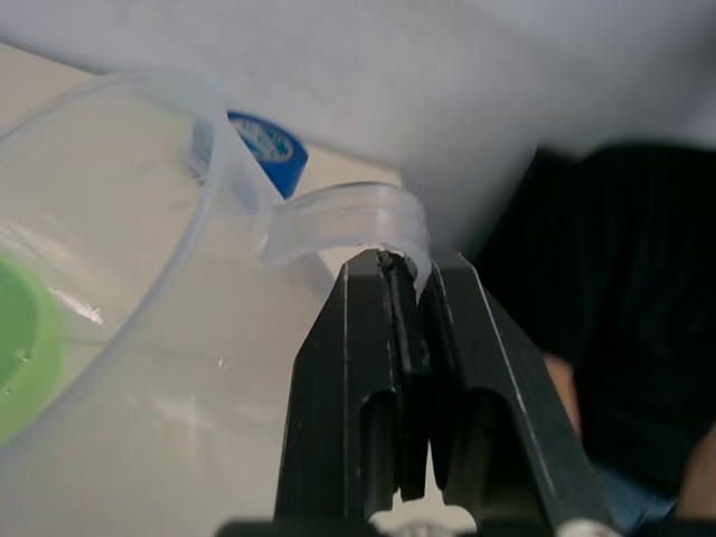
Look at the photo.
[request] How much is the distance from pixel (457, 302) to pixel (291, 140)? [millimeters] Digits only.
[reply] 492
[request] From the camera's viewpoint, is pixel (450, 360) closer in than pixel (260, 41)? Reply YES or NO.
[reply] YES
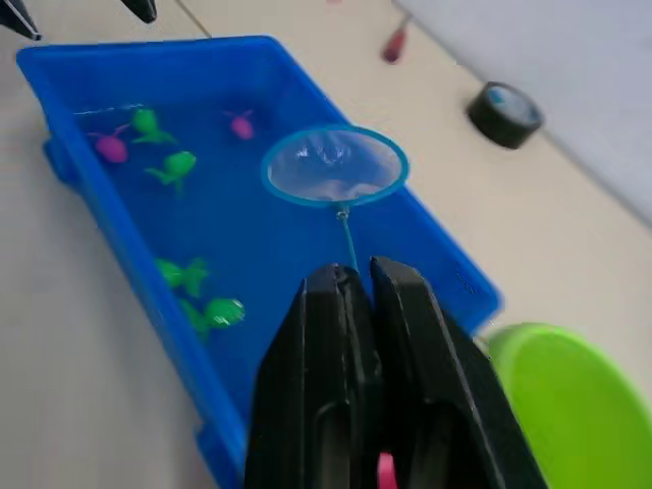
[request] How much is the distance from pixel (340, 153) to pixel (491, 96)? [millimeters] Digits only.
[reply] 443
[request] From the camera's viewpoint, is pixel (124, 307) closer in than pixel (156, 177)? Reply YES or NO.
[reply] YES
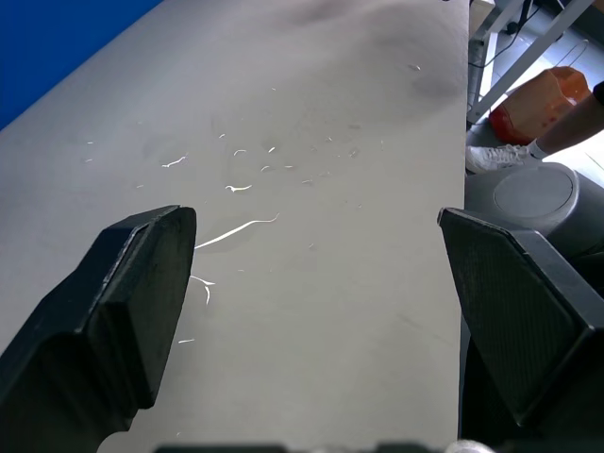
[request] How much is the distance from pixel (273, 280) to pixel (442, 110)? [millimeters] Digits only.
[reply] 165
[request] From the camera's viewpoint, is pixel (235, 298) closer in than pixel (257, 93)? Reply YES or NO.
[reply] YES
